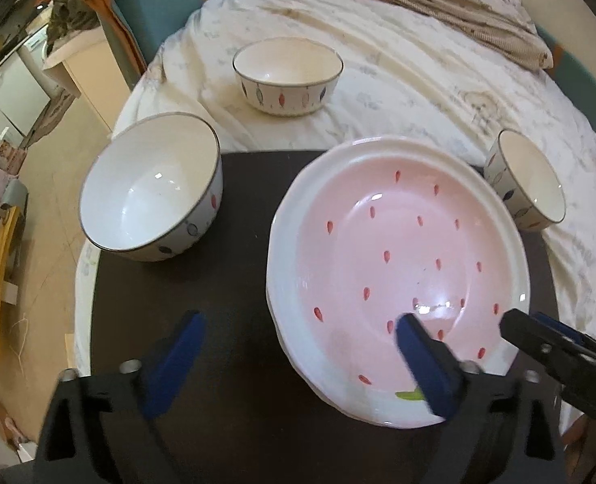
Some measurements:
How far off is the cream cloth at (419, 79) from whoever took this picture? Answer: ~10.9 in.
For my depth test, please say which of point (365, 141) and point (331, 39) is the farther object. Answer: Point (331, 39).
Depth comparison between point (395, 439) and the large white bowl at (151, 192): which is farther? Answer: The large white bowl at (151, 192).
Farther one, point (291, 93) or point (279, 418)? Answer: Point (291, 93).
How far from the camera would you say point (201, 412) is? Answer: ~5.4 in.
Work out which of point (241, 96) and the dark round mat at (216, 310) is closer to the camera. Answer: The dark round mat at (216, 310).
